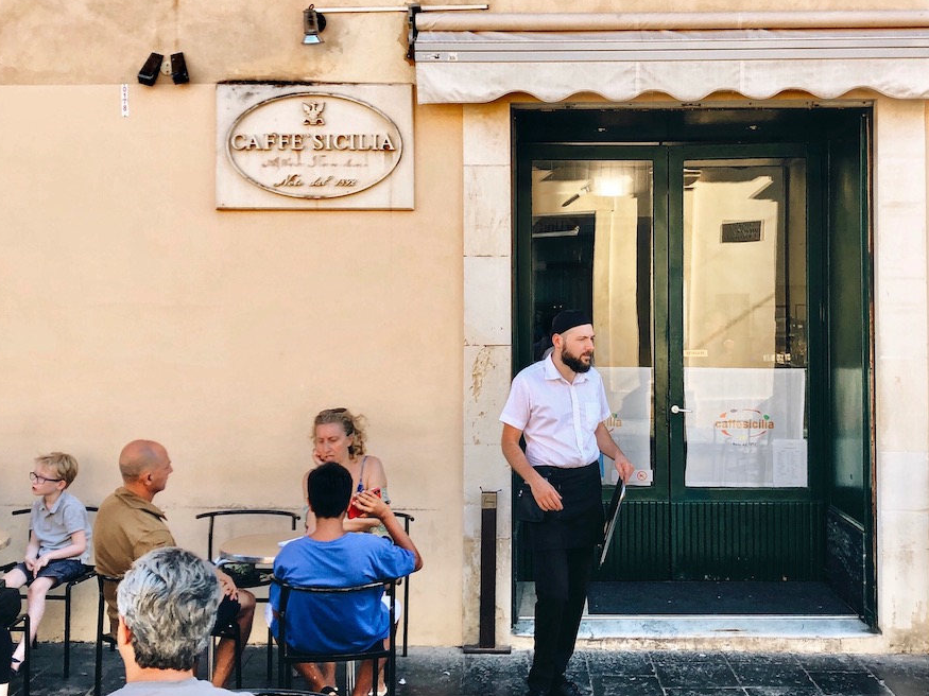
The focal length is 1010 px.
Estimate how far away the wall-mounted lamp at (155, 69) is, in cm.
597.7
